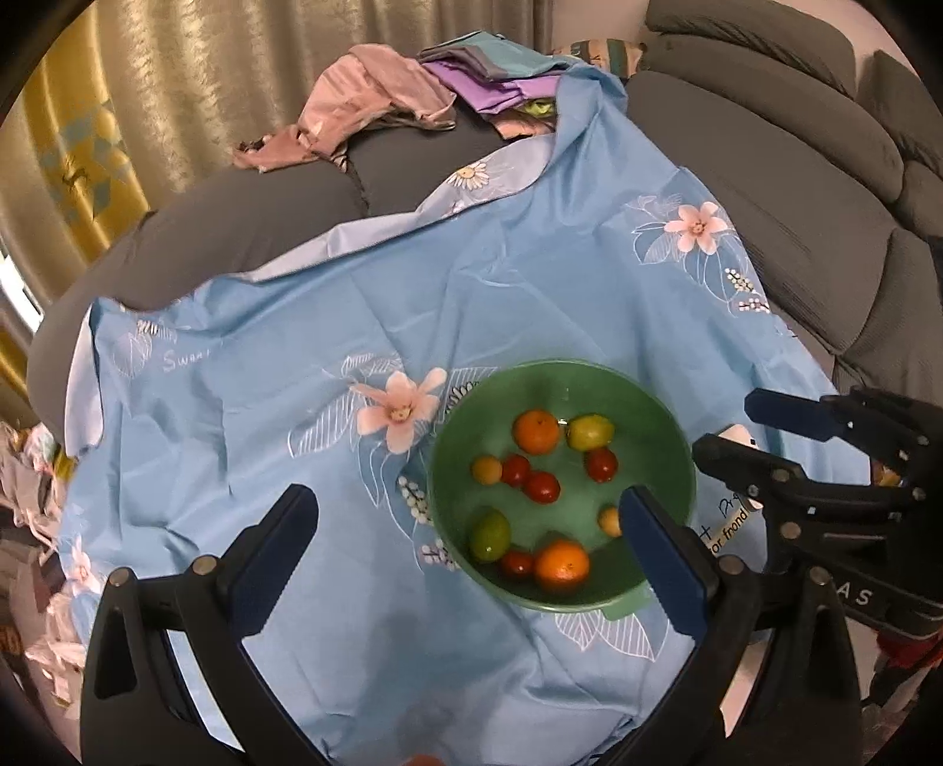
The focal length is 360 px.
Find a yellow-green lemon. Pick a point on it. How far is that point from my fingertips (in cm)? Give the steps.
Where the fingertips would meet: pixel (472, 479), depth ≈ 13.1 cm
Yellow-green lemon: pixel (591, 431), depth ≈ 31.4 cm
Forward = object depth - fingertip depth = 31.4 - 13.1 = 18.3 cm
Right of the fingertips ≈ 10.8 cm
Down from the fingertips ≈ 0.7 cm
Straight-line distance = sqrt(forward^2 + right^2 + down^2) = sqrt(18.3^2 + 10.8^2 + 0.7^2) = 21.3 cm
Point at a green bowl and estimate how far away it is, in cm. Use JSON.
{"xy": [560, 369], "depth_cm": 30.9}
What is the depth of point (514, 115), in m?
0.529
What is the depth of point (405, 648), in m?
0.239
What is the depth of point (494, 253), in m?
0.493
